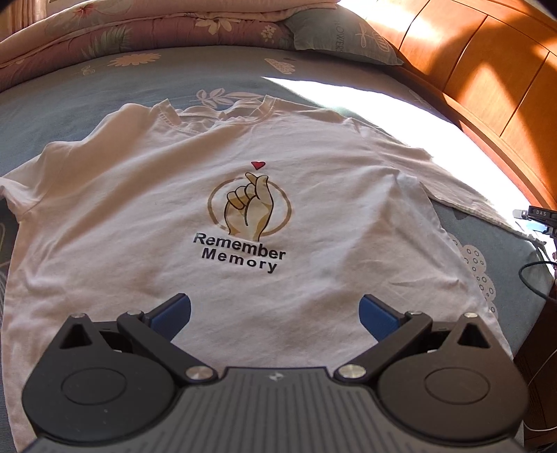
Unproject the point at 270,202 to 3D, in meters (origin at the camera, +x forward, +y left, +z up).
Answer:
(0.247, 0.005, 0.031)

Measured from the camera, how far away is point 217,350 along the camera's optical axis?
155 mm

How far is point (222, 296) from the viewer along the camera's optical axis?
17.8 centimetres

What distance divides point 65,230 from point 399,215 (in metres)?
0.35

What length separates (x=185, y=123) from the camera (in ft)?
1.04

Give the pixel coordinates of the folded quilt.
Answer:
(139, 31)

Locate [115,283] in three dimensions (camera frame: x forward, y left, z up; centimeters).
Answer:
(16.6, 12.1, -3.6)

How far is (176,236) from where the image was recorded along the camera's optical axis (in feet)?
0.66

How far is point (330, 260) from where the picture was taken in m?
0.21

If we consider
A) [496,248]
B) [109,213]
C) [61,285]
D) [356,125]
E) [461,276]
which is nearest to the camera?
[61,285]

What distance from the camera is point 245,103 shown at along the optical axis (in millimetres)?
354

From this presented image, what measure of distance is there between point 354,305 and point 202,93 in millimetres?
404

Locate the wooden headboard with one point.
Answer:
(487, 87)

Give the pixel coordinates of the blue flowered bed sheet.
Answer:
(104, 87)

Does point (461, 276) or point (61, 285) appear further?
point (461, 276)

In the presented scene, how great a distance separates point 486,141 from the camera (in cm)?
54.0

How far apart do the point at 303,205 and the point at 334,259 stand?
0.07 meters

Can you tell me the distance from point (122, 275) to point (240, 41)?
82.0 centimetres

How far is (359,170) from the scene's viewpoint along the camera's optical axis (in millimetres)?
308

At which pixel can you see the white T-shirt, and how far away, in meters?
(216,223), 0.220 meters

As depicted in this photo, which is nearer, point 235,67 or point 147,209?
point 147,209
